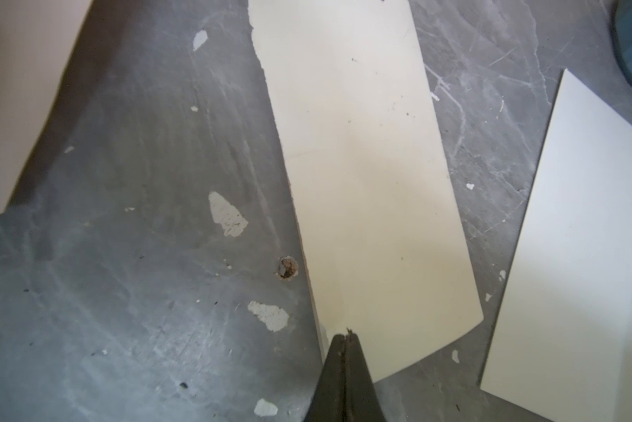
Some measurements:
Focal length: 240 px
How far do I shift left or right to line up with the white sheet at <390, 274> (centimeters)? For the white sheet at <390, 274>: 2.6 centimeters to the right.
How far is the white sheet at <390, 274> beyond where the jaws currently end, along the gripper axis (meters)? It's 0.038 meters.
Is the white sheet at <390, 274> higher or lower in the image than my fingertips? The white sheet at <390, 274> is higher in the image.
